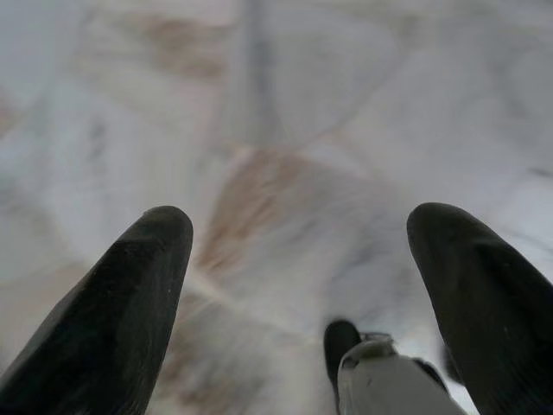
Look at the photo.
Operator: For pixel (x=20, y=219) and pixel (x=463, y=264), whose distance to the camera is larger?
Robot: pixel (x=20, y=219)
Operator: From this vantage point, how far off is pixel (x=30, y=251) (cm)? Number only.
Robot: 81.9
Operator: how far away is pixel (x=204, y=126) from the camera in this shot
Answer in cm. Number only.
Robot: 79.2
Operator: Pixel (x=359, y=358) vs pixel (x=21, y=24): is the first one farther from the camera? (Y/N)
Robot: N.
